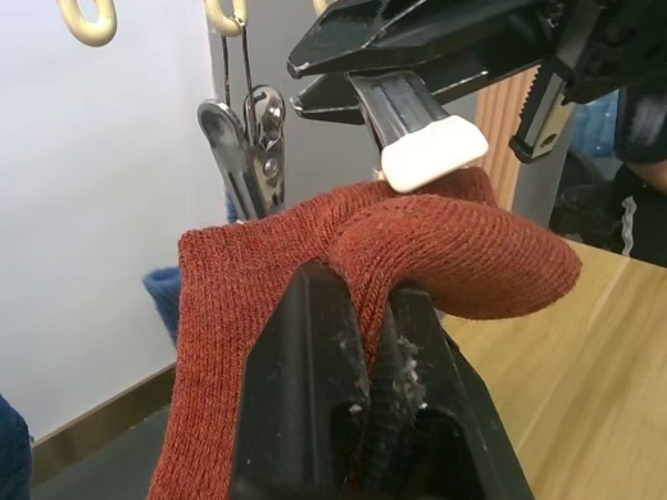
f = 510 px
If you measured straight from the person @ (661, 196) to the point at (196, 391) with a ruler, what would you get in centimeters? Answer in a sentence.

Between the person @ (661, 196) and the point at (196, 391), the distance is 103.9 centimeters.

Of the rust-red sock @ (432, 241) and the point at (534, 422), which one is farther from the camera? Answer in a sentence.

Comparing the point at (534, 422) with the rust-red sock @ (432, 241), the object at greater depth is the point at (534, 422).

Can you tell how far the person @ (661, 196) is from the camera in centimeters? Answer in a sentence.

The estimated depth of the person @ (661, 196) from the camera is 92.5 centimeters.

How far is it from the point at (440, 369) over to the rust-red sock @ (432, 241) in centimeters? Answer in a sentence.

Between the point at (440, 369) and the rust-red sock @ (432, 241), the distance is 2.4 centimeters.

Between the point at (440, 369) and the point at (196, 391), which is nearer the lens? Answer in a sentence.

Comparing how far the point at (196, 391) and the point at (440, 369) are from the camera, the nearer is the point at (440, 369).

The point at (399, 117) closer than the point at (402, 335)?

no

